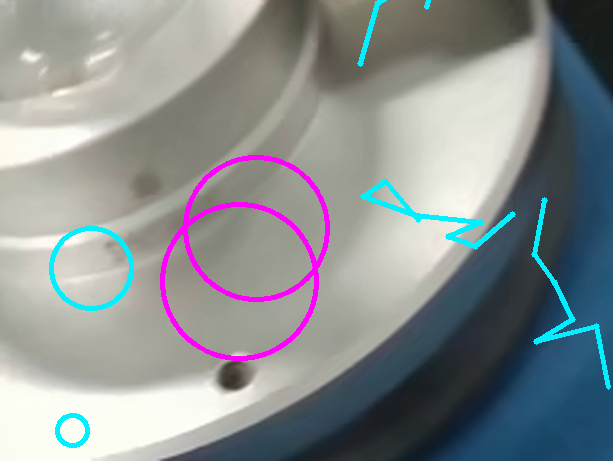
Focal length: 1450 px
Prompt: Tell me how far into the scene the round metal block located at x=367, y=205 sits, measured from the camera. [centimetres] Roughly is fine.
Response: 23 centimeters

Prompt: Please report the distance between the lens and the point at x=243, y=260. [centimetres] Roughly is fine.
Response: 23 centimeters

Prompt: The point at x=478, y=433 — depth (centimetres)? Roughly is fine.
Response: 24 centimeters

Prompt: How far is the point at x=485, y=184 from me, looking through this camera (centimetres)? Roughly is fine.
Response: 22 centimeters

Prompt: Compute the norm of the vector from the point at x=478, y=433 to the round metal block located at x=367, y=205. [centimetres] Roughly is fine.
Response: 4 centimeters

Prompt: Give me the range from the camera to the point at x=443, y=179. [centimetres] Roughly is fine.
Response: 23 centimeters

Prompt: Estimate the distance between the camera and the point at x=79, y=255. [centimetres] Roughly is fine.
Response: 22 centimeters

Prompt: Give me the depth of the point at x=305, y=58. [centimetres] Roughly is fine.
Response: 23 centimeters

